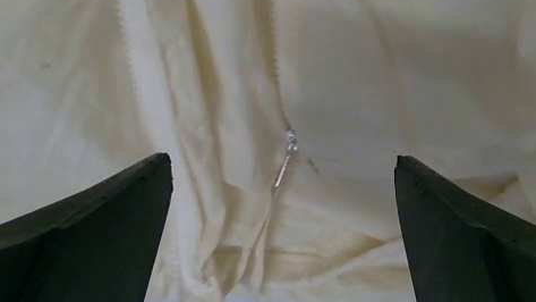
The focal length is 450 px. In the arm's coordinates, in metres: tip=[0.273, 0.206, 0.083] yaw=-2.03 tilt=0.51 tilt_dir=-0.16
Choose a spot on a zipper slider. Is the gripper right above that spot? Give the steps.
Zipper slider: at (292, 148)
Spot straight below the gripper: (312, 92)
Gap right in the picture ≈ -0.010 m
Gap up in the picture ≈ -0.031 m
Picture right, in the arm's axes = (cos(yaw), sin(yaw)) = (cos(-2.03), sin(-2.03)) = (-0.443, -0.896)
Picture up, in the arm's axes = (-sin(yaw), cos(yaw)) = (0.896, -0.443)
Move = gap right × picture right + gap up × picture up = -0.010 × (-0.443, -0.896) + (-0.031) × (0.896, -0.443) = (-0.023, 0.023) m
Goal = tip + move = (0.273, 0.206) + (-0.023, 0.023) = (0.250, 0.229) m
Length of the move = √((-0.023)² + 0.023²) = 0.033 m
Lined up (within 0.02 m)? 0.033 ≥ 0.02, so no
